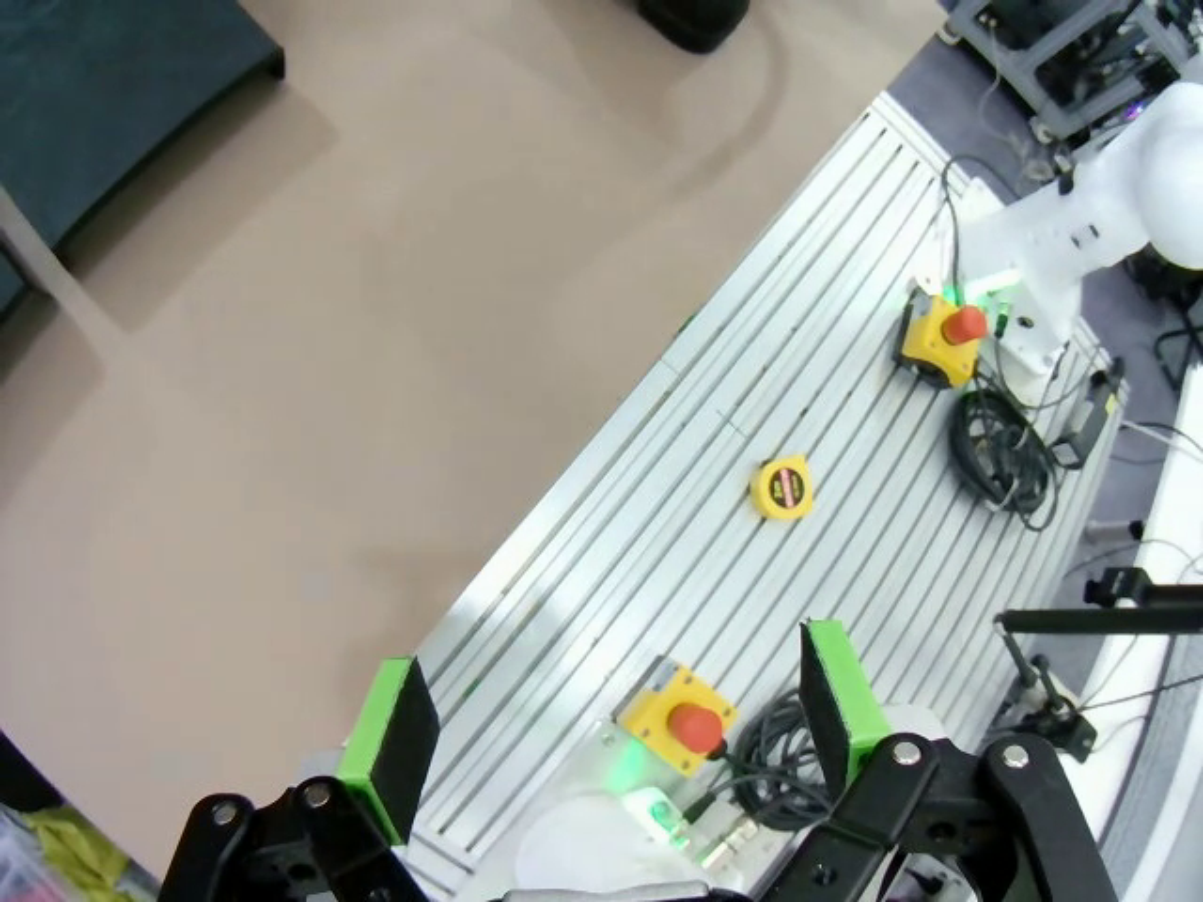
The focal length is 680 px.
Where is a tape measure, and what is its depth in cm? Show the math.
Location: (782, 485)
Edges: (781, 457), (781, 519)
Size in pixels = 519 - 457 = 62 px
True size: about 5.9 cm
Depth = focal length * true size / size in pixels = 680 * 5.9 / 62 = 64.7 cm
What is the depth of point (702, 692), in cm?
55.9
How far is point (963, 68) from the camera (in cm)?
193.4
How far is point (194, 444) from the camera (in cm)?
39.9
